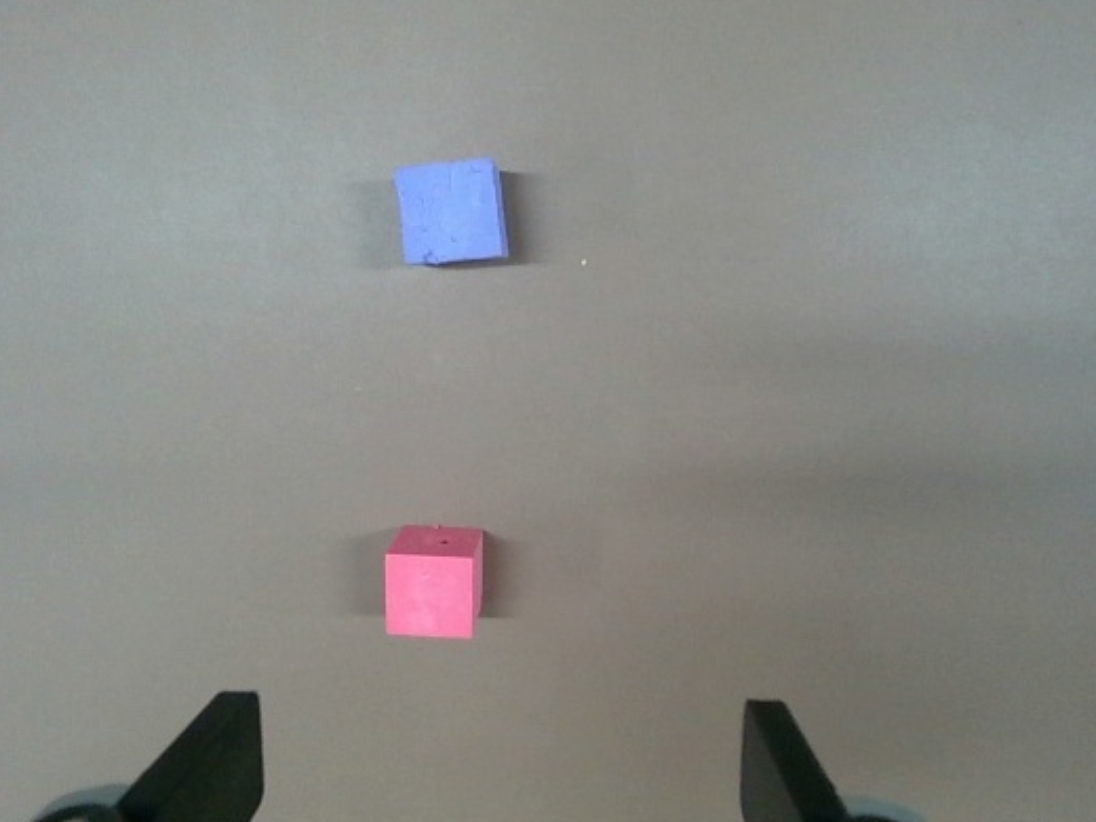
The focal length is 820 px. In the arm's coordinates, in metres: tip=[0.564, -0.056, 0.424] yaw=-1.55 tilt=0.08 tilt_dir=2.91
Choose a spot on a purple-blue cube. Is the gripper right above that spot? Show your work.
Purple-blue cube: pixel (452, 197)
Spot straight below the gripper: (552, 426)
Error right in the picture ≈ -0.057 m
Error up in the picture ≈ 0.153 m
Picture right, in the arm's axes = (cos(yaw), sin(yaw)) = (cos(-1.55), sin(-1.55)) = (0.021, -1.000)
Picture up, in the arm's axes = (-sin(yaw), cos(yaw)) = (1.000, 0.021)
Move = error right × picture right + error up × picture up = -0.057 × (0.021, -1.000) + 0.153 × (1.000, 0.021) = (0.152, 0.060) m
New position = tip + move = (0.564, -0.056) + (0.152, 0.060) = (0.716, 0.004) m
Length of the move = √(0.152² + 0.060²) = 0.163 m
Lined up (within 0.02 m)? 0.163 ≥ 0.02, so no
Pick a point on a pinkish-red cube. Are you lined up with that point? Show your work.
Pinkish-red cube: pixel (433, 563)
Spot straight below the gripper: (552, 426)
Error right in the picture ≈ -0.081 m
Error up in the picture ≈ -0.084 m
Picture right, in the arm's axes = (cos(yaw), sin(yaw)) = (cos(-1.55), sin(-1.55)) = (0.021, -1.000)
Picture up, in the arm's axes = (-sin(yaw), cos(yaw)) = (1.000, 0.021)
Move = error right × picture right + error up × picture up = -0.081 × (0.021, -1.000) + (-0.084) × (1.000, 0.021) = (-0.086, 0.079) m
New position = tip + move = (0.564, -0.056) + (-0.086, 0.079) = (0.478, 0.023) m
Length of the move = √((-0.086)² + 0.079²) = 0.117 m
Lined up (within 0.02 m)? 0.117 ≥ 0.02, so no
